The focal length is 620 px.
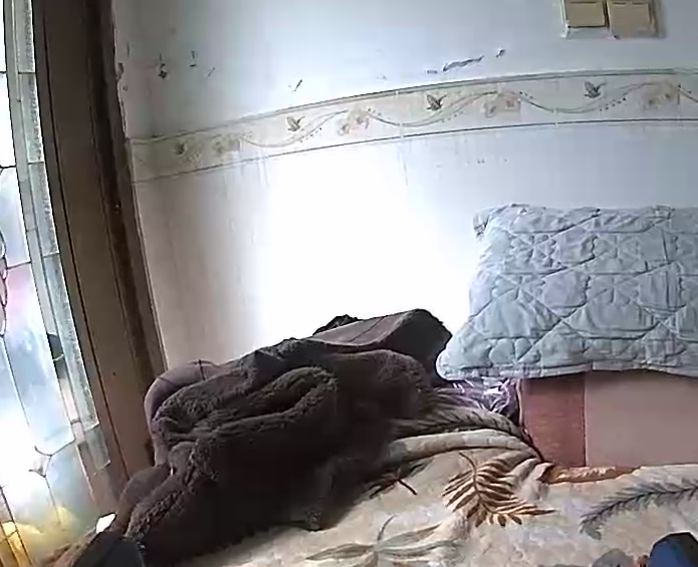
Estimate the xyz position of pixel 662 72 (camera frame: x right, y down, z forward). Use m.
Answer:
(0.555, -0.401, 0.972)

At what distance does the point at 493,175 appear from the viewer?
112.3 cm

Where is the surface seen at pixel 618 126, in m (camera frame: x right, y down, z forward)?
(0.480, -0.297, 1.021)

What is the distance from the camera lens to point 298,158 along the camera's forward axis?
1261 mm

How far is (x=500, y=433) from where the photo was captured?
0.887 meters

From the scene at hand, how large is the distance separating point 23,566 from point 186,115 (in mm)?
1009

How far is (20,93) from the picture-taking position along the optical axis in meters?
1.045

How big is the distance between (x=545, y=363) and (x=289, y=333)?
2.215 ft

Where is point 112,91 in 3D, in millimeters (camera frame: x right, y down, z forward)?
(-523, -436, 1256)

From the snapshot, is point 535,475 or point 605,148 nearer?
point 535,475

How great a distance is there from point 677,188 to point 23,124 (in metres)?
1.230

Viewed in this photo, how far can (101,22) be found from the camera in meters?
1.217

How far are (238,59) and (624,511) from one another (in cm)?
113.3

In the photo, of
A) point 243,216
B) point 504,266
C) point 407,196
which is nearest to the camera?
point 504,266

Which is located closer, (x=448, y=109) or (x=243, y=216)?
(x=448, y=109)

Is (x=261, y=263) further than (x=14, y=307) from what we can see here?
Yes

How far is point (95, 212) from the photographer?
1237mm

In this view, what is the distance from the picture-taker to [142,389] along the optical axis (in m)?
1.334

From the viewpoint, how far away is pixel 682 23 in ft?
3.078

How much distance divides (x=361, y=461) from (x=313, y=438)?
0.077 meters

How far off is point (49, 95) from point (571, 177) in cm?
103.1

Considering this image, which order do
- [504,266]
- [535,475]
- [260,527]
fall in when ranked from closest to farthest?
1. [260,527]
2. [535,475]
3. [504,266]

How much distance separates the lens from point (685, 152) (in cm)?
98.1
